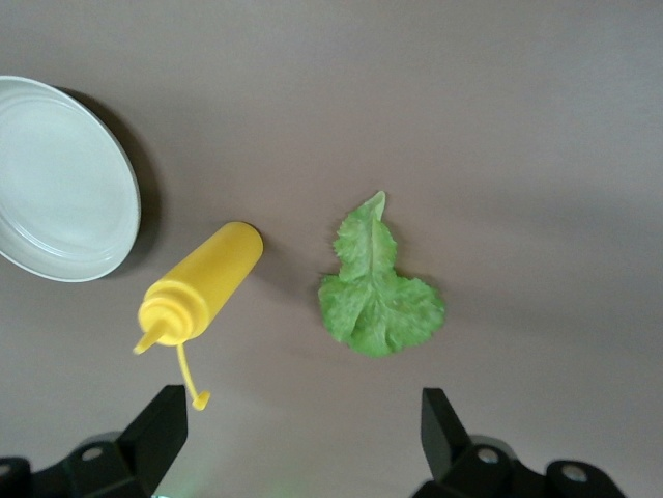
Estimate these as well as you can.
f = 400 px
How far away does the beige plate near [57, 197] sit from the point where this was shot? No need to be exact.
405 millimetres.
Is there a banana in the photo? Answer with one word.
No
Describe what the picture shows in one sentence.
A yellow squeeze bottle lies between a white plate and a green lettuce leaf on a plain grey surface, with black gripper fingers at the bottom edge.
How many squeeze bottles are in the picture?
There is one squeeze bottle.
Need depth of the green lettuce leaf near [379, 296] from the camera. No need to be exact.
389 millimetres.
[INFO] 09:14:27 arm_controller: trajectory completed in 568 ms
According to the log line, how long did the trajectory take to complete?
The trajectory took 568 ms to complete.
